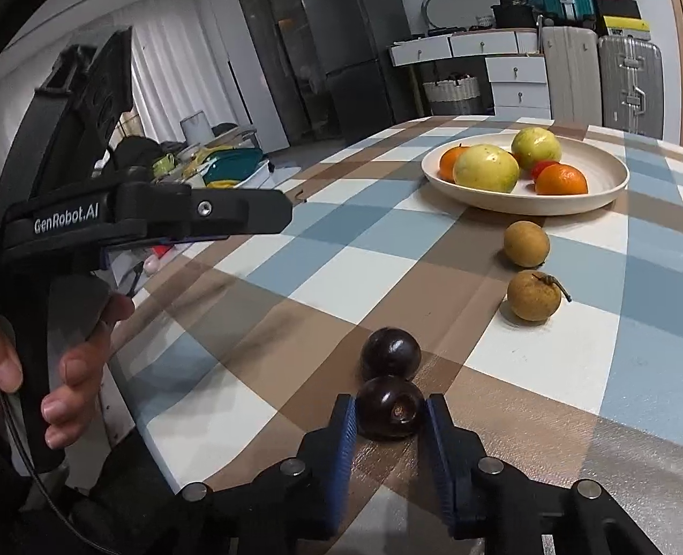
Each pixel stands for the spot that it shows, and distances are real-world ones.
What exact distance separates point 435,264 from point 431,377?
89mm

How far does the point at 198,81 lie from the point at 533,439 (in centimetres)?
393.6

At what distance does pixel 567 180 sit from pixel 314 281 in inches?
7.60

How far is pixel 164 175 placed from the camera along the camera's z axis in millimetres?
1232

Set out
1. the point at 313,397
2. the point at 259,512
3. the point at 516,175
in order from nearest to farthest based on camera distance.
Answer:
the point at 259,512, the point at 313,397, the point at 516,175

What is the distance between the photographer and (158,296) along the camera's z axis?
12.46 inches

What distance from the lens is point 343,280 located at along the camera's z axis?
0.222 meters

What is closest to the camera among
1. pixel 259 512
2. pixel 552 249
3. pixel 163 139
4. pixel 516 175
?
pixel 259 512

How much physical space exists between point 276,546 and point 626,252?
241mm

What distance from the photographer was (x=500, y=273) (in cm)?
17.9

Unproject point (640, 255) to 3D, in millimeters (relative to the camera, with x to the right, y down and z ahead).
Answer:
(194, -24, 150)

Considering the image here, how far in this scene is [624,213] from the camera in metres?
0.191

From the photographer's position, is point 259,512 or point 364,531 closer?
point 259,512

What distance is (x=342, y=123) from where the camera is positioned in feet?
7.904

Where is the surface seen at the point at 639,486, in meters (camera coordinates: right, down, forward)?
(0.106, 0.072, 0.062)

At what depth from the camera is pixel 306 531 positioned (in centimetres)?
6.0

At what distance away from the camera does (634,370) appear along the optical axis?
0.324 feet

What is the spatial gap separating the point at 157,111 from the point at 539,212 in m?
3.690

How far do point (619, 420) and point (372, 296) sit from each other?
15.0cm

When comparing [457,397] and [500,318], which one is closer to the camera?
[457,397]

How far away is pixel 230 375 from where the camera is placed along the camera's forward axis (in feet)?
0.596

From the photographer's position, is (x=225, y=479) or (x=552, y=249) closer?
(x=225, y=479)

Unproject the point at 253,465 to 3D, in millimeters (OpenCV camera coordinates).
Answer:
(-43, 83, 128)
